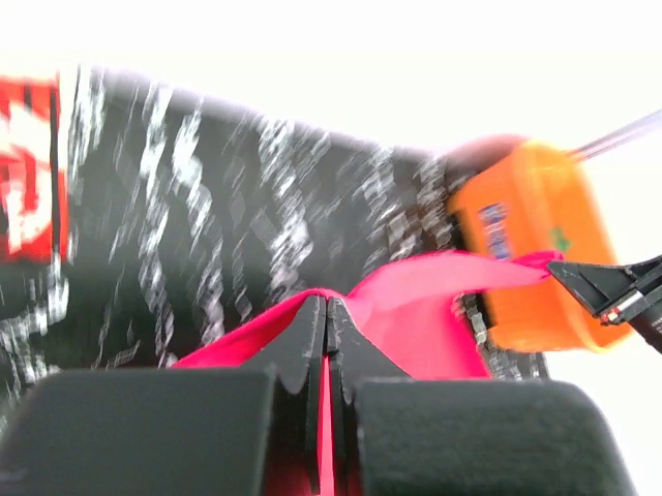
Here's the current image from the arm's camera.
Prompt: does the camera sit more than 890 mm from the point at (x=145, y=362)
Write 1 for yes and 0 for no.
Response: 0

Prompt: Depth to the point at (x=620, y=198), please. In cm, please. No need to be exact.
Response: About 81 cm from the camera.

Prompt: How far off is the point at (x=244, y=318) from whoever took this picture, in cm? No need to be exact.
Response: Depth: 49 cm.

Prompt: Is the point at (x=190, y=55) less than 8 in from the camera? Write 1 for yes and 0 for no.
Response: 0

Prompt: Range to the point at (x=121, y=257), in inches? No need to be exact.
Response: Maybe 17 in.

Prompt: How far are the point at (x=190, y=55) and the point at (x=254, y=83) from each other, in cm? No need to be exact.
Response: Looks like 9 cm.

